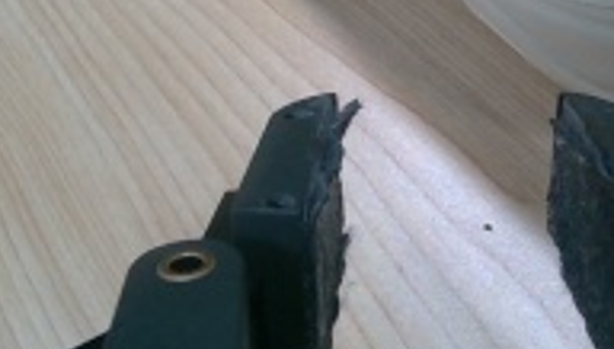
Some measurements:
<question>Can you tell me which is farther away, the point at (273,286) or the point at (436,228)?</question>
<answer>The point at (436,228) is the farther one.</answer>
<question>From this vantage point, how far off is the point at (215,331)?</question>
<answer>Approximately 6.6 cm.</answer>
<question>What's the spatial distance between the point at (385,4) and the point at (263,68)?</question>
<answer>About 4.2 cm apart.</answer>
